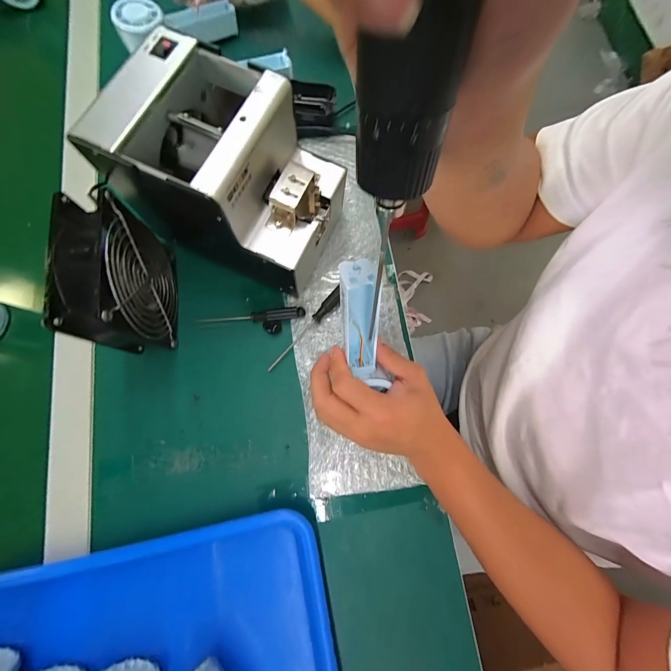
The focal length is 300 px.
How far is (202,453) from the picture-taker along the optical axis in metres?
0.307

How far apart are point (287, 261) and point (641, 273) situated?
268mm

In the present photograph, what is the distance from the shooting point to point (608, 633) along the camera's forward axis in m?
0.234

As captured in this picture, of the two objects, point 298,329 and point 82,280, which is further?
point 298,329

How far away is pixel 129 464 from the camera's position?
303 millimetres

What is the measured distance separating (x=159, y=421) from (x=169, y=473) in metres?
0.053

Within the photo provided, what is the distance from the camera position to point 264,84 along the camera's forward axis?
235 mm

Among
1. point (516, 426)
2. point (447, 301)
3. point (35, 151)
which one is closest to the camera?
point (516, 426)

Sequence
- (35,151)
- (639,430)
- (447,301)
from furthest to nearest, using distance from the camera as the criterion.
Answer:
(447,301) → (35,151) → (639,430)

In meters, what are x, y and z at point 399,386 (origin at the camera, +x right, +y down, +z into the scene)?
(0.057, 0.045, 0.267)

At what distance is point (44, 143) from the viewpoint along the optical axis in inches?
23.89

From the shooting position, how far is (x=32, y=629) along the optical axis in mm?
275

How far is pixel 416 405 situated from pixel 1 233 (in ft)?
2.961

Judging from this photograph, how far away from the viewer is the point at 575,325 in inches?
10.23

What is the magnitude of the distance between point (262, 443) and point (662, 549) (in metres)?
0.308

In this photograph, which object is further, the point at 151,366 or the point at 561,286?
the point at 151,366

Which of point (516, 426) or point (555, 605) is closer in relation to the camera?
point (555, 605)

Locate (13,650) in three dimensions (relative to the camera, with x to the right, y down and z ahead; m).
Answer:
(-0.278, 0.272, 0.260)

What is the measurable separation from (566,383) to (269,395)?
0.286m

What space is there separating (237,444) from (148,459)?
90 mm

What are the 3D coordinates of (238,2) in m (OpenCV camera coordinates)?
(-0.133, -0.457, 0.412)

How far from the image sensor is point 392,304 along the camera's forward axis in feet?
1.150

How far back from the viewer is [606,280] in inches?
9.25
